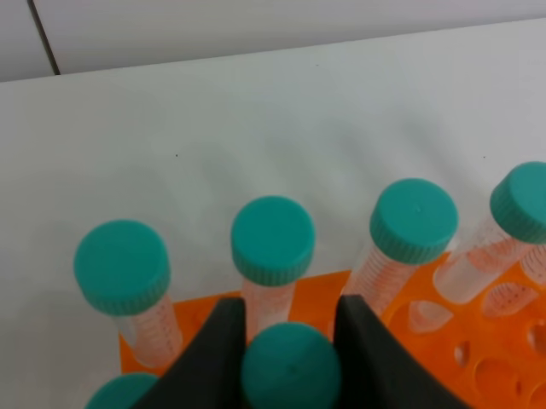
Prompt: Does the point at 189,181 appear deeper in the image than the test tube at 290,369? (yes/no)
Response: yes

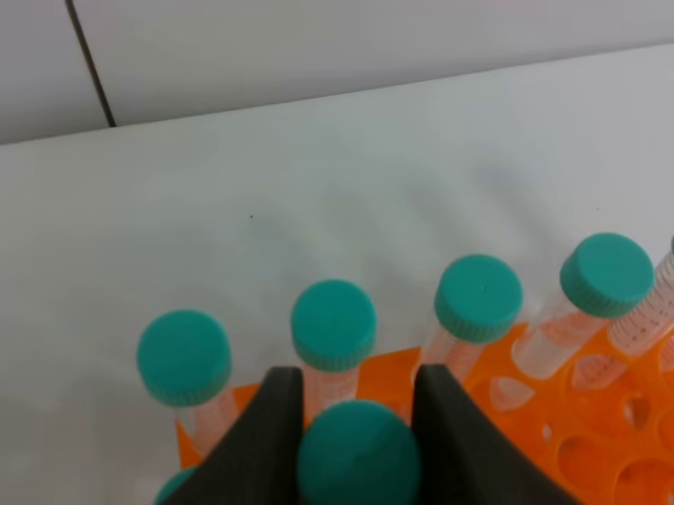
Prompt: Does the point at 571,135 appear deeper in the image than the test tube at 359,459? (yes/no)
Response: yes

